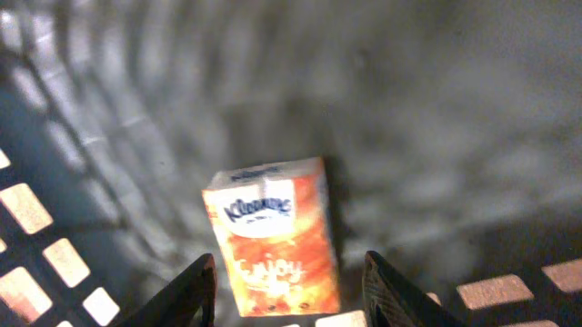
The spot at pixel [254, 163]: more than 10 cm from the lens or not? Write 1 for yes and 0 for no. -> 1
30 cm — is the spot at pixel [10, 152] closer than that to the camera? Write 1 for yes and 0 for no. -> 1
Checking: how far is the spot at pixel [178, 202] from my camera right now? -> Approximately 16.4 cm
How far does the spot at pixel [221, 163] lie from the point of view of this shot? -> Approximately 15.3 cm
In this photo, does the spot at pixel [472, 281] lie less than 9 cm from the point the shot was taken from? Write 1 for yes and 0 for no. -> 0
Of the two, the spot at pixel [266, 159] and the spot at pixel [410, 294], which one is farther back? -> The spot at pixel [266, 159]
What's the 3D distance the spot at pixel [472, 281] to the spot at pixel [178, 202]? -> Approximately 15.5 cm
